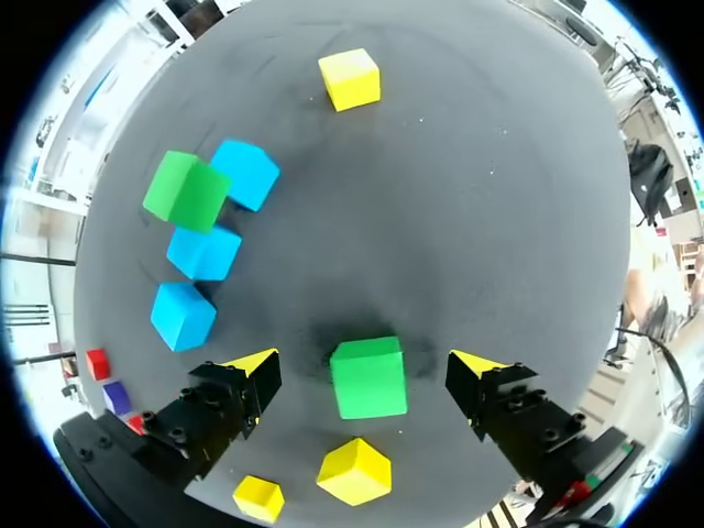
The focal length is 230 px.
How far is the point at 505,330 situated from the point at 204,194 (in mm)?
171

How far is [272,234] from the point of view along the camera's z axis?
0.125 m

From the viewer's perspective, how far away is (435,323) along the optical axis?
11.6cm

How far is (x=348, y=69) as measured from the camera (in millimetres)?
98

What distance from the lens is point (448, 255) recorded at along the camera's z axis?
0.386 ft

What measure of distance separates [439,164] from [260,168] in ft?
0.333

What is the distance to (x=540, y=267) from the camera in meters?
0.113

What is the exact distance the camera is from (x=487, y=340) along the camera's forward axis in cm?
11.3

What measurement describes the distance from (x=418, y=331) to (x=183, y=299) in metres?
0.134

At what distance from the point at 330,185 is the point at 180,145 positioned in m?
0.161

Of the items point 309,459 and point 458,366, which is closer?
point 458,366

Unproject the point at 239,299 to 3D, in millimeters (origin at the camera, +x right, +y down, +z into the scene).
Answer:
(-74, 19, 125)

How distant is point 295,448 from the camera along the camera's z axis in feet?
0.381

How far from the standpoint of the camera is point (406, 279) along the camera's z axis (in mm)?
118

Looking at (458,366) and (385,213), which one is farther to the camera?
(385,213)

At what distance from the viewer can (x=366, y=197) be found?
123 millimetres

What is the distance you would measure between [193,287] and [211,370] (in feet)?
0.281

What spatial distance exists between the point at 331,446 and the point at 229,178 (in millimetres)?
165

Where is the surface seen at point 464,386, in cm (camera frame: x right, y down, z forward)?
(4.2, 4.8, 8.0)

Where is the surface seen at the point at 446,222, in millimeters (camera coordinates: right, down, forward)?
(45, -25, 119)
